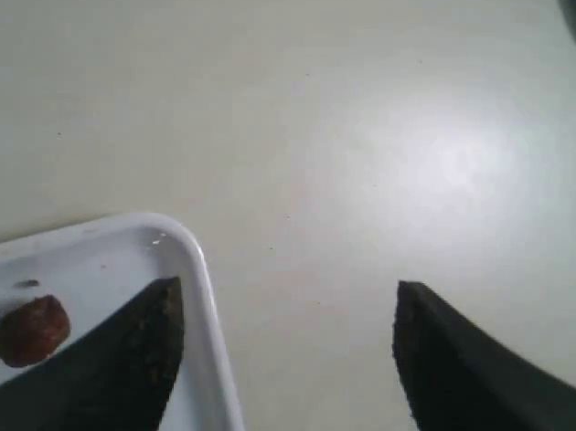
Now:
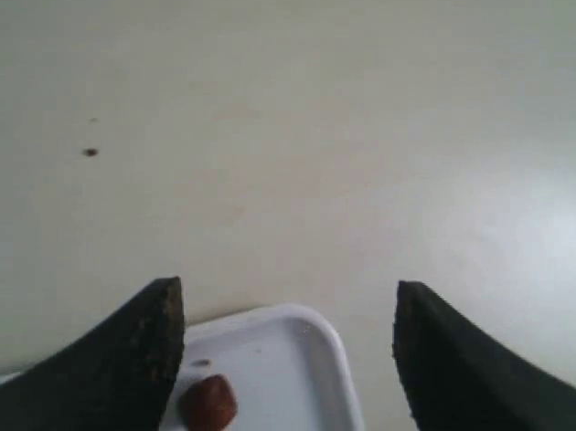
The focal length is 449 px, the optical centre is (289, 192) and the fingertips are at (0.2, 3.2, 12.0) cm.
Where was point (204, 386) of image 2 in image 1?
[26, 311]
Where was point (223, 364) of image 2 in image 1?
[55, 284]
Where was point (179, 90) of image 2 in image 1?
out of view
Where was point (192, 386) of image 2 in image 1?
[11, 312]
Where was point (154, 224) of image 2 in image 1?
out of view
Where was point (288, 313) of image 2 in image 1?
[138, 223]
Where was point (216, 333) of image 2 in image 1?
[44, 249]
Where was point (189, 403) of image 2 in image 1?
[6, 331]
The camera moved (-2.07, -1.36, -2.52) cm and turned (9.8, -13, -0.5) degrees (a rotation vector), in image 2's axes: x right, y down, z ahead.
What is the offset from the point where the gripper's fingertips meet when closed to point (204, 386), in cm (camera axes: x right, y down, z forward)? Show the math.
In image 1: (26, 311)
Lens distortion: small
Corrected for the turn = (26, 311) rotated by (-9.8, 13, 0.5) degrees = (137, 379)
Shift in x = 137 - 204 = -67 px
Pixels from centre = 137 - 289 = -152 px
Depth = (focal length * move right - pixels from centre * move ahead) / shift = (449 * (-2.07) - (-152) * (-2.52)) / (-67) = (-929.43 - 383.04) / (-67) = -1312.47 / (-67) = 19.6 cm
Right of the camera = (x - centre x) * depth / focal length = (204 - 289) * 19.6 / 449 = -3.7 cm
Down from the camera = (y - centre y) * depth / focal length = (386 - 192) * 19.6 / 449 = 8.5 cm
From the fingertips = (right, down, depth) - fingertips = (-3.7, 8.5, 19.6) - (0.2, 3.2, 12.0) = (-3.9, 5.3, 7.6) cm
Is that point where the fingertips would close? no
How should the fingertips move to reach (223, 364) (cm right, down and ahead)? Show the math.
In image 1: (55, 284)
Lens distortion: small
Corrected for the turn = (55, 284) rotated by (-9.8, 13, 0.5) degrees = (164, 354)
Shift in x = 164 - 223 = -59 px
Pixels from centre = 164 - 289 = -125 px
Depth = (focal length * move right - pixels from centre * move ahead) / shift = (449 * (-2.07) - (-125) * (-2.52)) / (-59) = (-929.43 - 315) / (-59) = -1244.43 / (-59) = 21.1 cm
Right of the camera = (x - centre x) * depth / focal length = (223 - 289) * 21.1 / 449 = -3.1 cm
Down from the camera = (y - centre y) * depth / focal length = (364 - 192) * 21.1 / 449 = 8.1 cm
From the fingertips = (right, down, depth) - fingertips = (-3.1, 8.1, 21.1) - (0.2, 3.2, 12.0) = (-3.3, 4.9, 9.1) cm
Is that point where the fingertips would close? no
